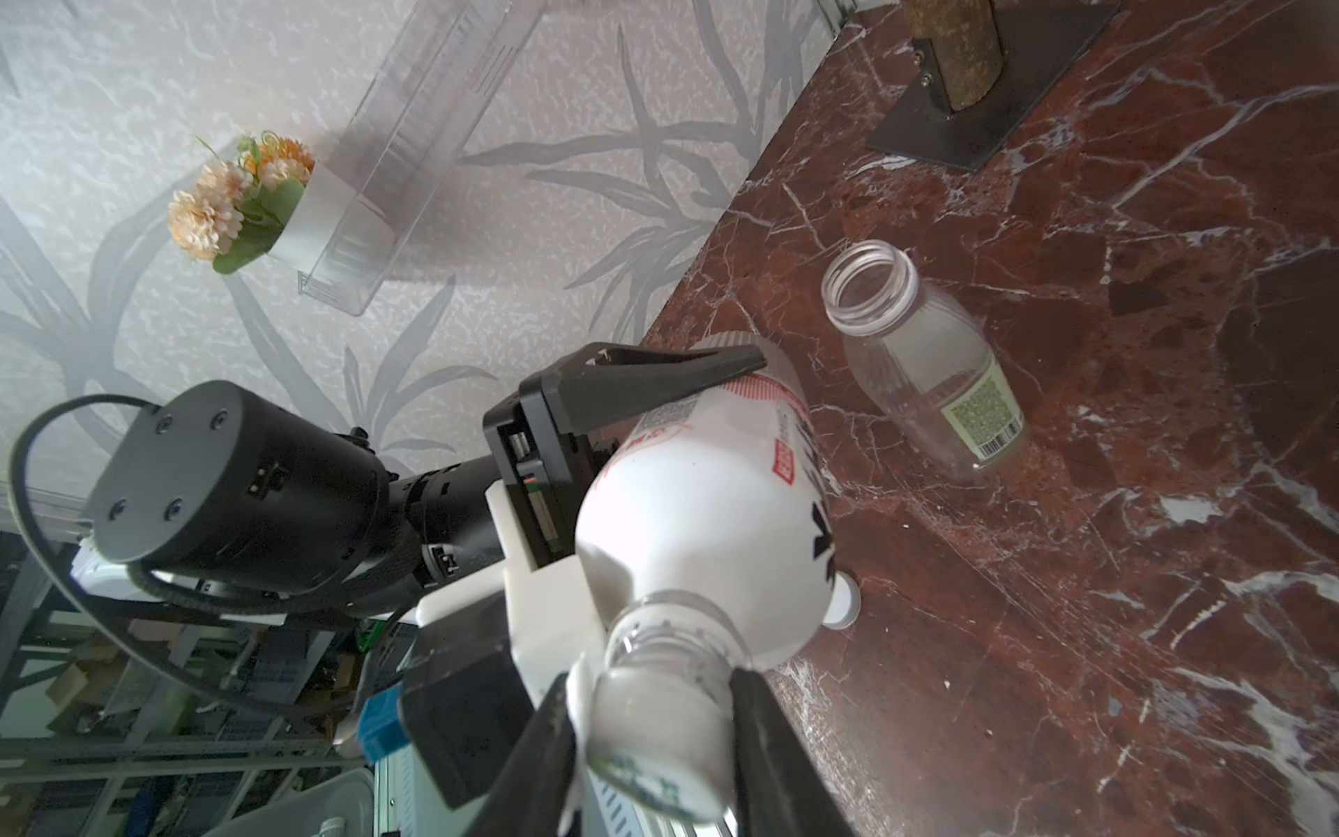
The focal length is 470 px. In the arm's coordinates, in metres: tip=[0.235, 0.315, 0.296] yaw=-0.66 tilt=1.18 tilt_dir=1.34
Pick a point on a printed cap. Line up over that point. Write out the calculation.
Printed cap: pixel (653, 747)
Going straight down, the gripper lands at: (657, 690)
Error right in the image ≈ 0.013 m
Error up in the image ≈ -0.009 m
Image right, in the arm's axes = (cos(yaw), sin(yaw)) = (cos(-0.66), sin(-0.66)) = (0.790, -0.613)
Image up, in the arm's axes = (-sin(yaw), cos(yaw)) = (0.613, 0.790)
Move = error right × image right + error up × image up = 0.013 × (0.790, -0.613) + (-0.009) × (0.613, 0.790) = (0.005, -0.015) m
Target = tip + move = (0.235, 0.315) + (0.005, -0.015) = (0.240, 0.300) m
Length of the move = √(0.005² + (-0.015)²) = 0.016 m
Lined up before moving (within 0.02 m)? 0.016 < 0.02, so yes
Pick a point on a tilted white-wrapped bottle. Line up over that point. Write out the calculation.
Tilted white-wrapped bottle: pixel (710, 522)
Going straight down, the gripper lands at: (657, 690)
Error right in the image ≈ 0.006 m
Error up in the image ≈ 0.034 m
Image right, in the arm's axes = (cos(yaw), sin(yaw)) = (cos(-0.66), sin(-0.66)) = (0.790, -0.613)
Image up, in the arm's axes = (-sin(yaw), cos(yaw)) = (0.613, 0.790)
Move = error right × image right + error up × image up = 0.006 × (0.790, -0.613) + 0.034 × (0.613, 0.790) = (0.026, 0.023) m
Target = tip + move = (0.235, 0.315) + (0.026, 0.023) = (0.261, 0.338) m
Length of the move = √(0.026² + 0.023²) = 0.035 m
Lined up before moving (within 0.02 m)? 0.035 ≥ 0.02, so no
